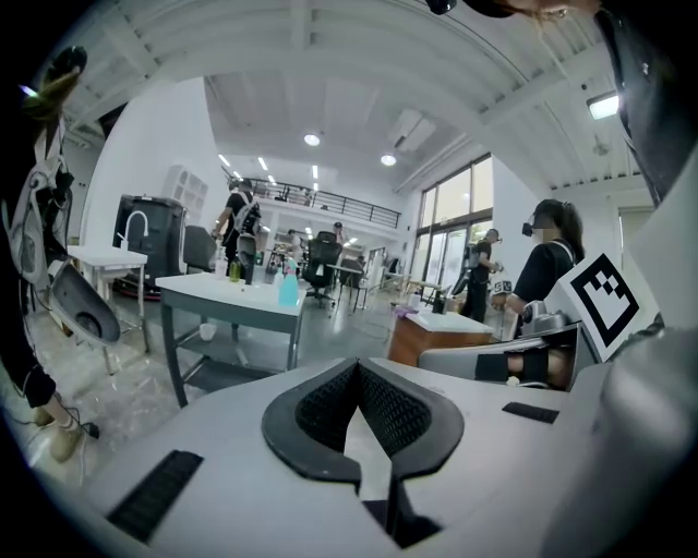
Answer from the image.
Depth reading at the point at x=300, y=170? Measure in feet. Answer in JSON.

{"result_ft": 19.2}

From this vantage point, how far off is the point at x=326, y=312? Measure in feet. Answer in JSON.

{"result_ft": 7.4}

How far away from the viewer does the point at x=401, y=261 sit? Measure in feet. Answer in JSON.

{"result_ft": 20.3}

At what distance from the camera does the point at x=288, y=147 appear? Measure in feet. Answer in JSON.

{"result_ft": 16.6}

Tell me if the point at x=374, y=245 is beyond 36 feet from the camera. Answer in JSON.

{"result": false}

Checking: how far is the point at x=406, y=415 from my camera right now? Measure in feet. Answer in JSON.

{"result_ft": 0.2}

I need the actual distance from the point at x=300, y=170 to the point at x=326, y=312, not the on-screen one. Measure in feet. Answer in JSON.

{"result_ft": 20.7}

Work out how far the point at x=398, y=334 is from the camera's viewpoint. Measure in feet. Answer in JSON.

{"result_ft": 3.5}

